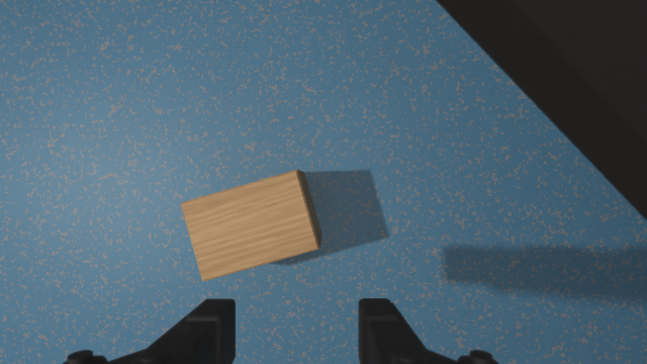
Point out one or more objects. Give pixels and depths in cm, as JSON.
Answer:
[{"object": "block", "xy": [253, 224], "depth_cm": 20.2}]

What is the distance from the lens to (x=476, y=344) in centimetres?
25.7

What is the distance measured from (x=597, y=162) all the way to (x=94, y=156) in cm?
96.0

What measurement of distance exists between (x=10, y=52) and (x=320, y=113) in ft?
0.73

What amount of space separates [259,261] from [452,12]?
33.03 inches

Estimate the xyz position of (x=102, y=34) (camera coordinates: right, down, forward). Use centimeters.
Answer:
(-15.4, -10.3, 26.2)

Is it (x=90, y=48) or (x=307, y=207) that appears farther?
(x=90, y=48)

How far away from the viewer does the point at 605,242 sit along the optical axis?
0.837 ft

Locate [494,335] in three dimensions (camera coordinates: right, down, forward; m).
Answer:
(0.117, 0.105, 0.257)

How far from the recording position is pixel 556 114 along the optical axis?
82.5 centimetres

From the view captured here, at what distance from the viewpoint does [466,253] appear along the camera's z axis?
0.844ft

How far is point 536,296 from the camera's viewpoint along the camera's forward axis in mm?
256

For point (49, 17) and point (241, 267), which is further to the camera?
point (49, 17)

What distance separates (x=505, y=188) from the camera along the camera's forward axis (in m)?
0.26

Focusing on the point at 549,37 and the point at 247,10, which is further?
the point at 549,37

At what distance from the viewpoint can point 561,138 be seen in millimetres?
256

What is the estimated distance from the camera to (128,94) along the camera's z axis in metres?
0.26
